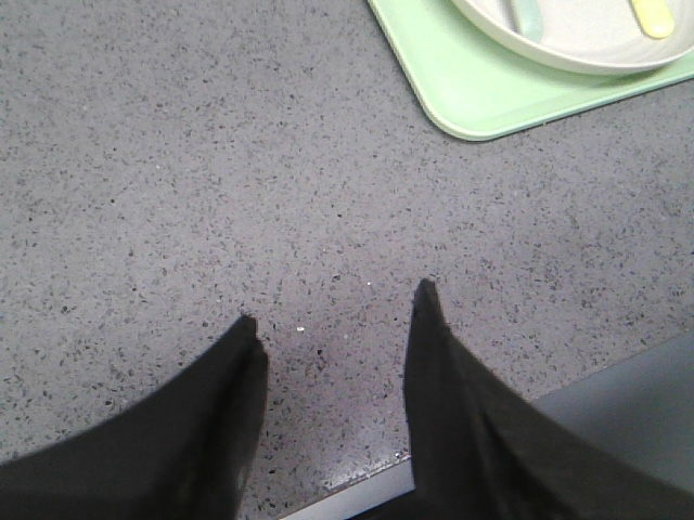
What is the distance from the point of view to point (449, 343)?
10.1 cm

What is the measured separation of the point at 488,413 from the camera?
80 mm

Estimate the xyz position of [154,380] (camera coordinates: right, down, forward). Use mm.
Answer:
(-94, 70, 259)

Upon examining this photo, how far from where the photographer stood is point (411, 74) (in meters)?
0.343

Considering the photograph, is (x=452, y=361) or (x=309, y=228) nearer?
(x=452, y=361)

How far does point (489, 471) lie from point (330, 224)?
23.6cm

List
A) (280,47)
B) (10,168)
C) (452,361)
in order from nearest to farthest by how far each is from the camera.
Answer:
(452,361)
(10,168)
(280,47)

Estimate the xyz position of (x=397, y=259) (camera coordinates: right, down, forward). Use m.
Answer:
(0.028, 0.013, 0.303)

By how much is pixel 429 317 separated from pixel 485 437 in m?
0.039

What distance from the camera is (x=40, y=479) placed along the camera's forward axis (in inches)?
2.41

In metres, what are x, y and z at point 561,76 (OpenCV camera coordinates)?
(0.147, -0.110, 0.369)

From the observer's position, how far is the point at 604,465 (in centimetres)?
6.8

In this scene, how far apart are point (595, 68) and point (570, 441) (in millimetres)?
329

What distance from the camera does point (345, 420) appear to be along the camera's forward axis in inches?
10.40

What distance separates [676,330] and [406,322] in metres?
0.159

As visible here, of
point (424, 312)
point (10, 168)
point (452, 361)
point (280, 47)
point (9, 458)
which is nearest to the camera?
point (452, 361)

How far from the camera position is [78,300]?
26.9cm

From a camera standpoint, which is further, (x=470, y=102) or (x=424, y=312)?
(x=470, y=102)

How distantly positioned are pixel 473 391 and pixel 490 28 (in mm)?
316

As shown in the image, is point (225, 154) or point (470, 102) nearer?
point (225, 154)

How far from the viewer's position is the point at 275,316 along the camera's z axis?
0.920ft

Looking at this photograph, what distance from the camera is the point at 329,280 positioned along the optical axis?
29.3 cm
